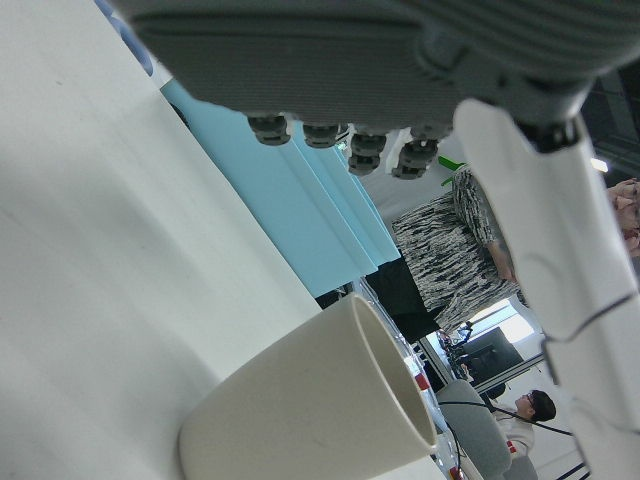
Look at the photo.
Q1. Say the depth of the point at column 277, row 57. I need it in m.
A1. 0.077 m.

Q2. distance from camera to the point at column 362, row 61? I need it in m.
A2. 0.076 m.

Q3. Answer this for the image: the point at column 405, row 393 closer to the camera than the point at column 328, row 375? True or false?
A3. False.

